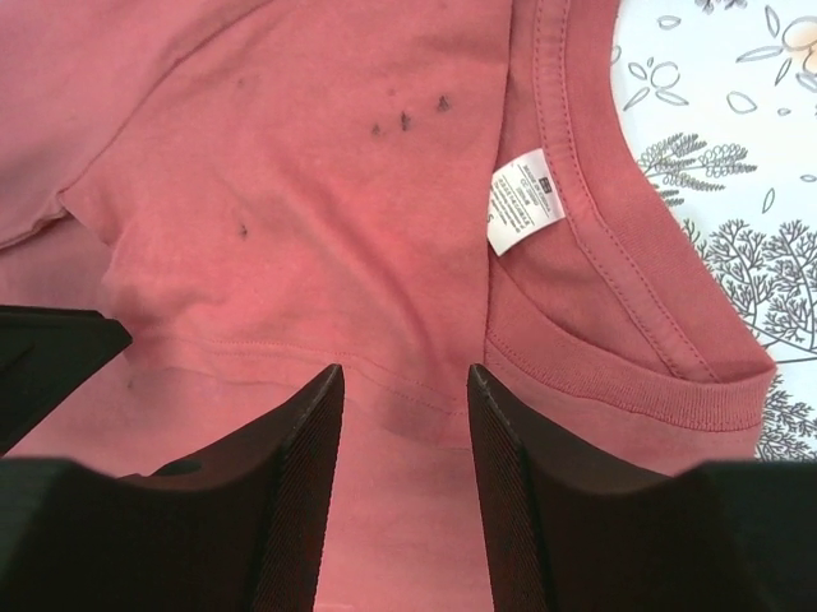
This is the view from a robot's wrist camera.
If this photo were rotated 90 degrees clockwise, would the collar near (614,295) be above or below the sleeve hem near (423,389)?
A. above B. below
B
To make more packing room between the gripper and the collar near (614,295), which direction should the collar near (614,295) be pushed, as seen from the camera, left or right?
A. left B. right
B
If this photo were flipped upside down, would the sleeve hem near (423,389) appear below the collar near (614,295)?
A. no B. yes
A
